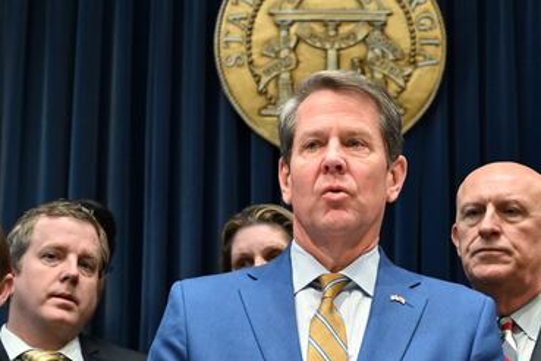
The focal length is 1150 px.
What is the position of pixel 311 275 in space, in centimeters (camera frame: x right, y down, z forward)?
(8, 19, 228)

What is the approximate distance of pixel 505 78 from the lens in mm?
4334

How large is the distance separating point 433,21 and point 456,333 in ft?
7.83

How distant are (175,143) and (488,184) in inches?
63.5

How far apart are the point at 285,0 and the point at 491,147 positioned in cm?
97

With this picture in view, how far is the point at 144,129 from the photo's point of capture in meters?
4.50

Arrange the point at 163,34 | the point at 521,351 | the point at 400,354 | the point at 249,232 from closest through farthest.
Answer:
1. the point at 400,354
2. the point at 521,351
3. the point at 249,232
4. the point at 163,34

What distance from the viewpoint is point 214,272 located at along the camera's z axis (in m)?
4.31

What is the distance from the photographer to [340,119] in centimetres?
230

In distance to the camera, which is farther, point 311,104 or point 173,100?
point 173,100

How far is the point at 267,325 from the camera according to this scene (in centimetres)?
218

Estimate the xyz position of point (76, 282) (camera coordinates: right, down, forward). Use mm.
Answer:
(-572, 301, 3439)

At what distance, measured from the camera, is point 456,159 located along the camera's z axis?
172 inches

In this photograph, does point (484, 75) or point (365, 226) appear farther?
point (484, 75)

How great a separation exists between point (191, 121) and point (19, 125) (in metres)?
0.66

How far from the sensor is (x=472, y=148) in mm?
4330

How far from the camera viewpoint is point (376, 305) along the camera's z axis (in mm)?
2217

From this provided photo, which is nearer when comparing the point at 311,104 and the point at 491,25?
the point at 311,104

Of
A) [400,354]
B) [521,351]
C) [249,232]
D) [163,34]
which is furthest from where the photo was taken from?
[163,34]

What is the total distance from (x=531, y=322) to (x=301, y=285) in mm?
1010

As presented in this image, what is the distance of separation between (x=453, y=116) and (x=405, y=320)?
231cm

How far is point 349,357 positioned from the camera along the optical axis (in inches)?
85.0

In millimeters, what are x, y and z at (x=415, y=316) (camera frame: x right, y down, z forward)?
(278, 260, 2201)
